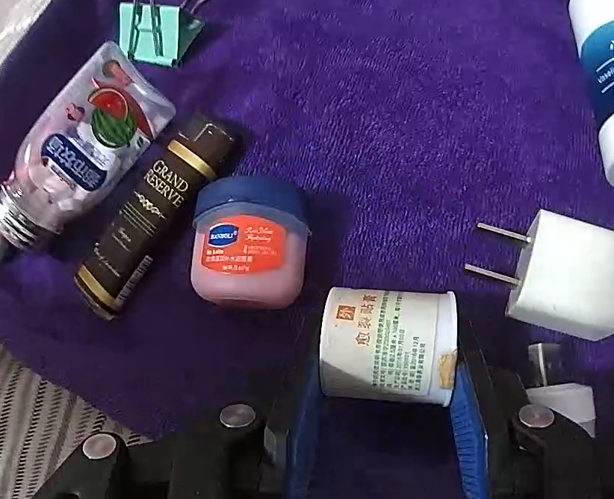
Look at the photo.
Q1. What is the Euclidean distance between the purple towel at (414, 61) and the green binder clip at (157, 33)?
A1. About 11 centimetres.

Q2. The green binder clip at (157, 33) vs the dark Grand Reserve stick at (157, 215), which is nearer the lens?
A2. The dark Grand Reserve stick.

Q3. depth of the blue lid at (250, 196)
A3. About 13 centimetres.

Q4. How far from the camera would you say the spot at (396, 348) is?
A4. About 10 centimetres.

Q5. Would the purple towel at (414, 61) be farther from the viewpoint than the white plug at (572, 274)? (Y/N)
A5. Y.

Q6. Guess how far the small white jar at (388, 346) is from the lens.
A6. About 10 centimetres.

